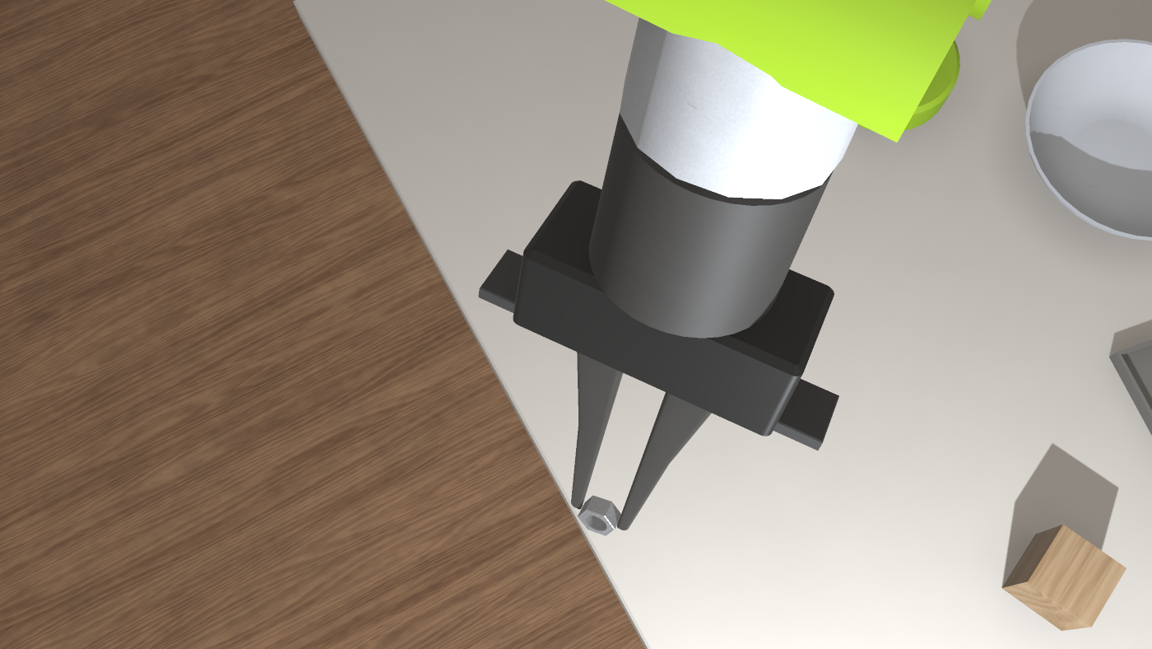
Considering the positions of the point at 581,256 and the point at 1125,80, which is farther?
the point at 1125,80

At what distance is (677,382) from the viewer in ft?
1.191

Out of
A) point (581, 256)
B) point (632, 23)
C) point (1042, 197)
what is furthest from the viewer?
point (632, 23)

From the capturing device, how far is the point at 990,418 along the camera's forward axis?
82.9 centimetres

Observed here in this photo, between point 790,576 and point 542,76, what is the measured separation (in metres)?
0.468

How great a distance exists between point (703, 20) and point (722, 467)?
0.607 metres

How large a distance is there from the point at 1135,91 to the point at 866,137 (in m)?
0.231

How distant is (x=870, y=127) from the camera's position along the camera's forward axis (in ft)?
0.828

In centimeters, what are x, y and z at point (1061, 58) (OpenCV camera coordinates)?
(40.2, -22.0, 88.3)

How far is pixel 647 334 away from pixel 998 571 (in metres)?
0.556

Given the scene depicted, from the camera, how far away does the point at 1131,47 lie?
89.0cm

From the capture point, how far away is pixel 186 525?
4.683 feet

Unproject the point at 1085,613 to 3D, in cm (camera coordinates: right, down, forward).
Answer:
(35.0, 19.8, 73.3)

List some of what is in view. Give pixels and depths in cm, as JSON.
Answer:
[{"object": "block", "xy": [1064, 578], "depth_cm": 74.1}]

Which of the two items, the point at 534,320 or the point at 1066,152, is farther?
the point at 1066,152

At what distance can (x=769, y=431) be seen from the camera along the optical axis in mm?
362

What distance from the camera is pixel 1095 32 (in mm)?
941

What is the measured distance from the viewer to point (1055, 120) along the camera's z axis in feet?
2.956
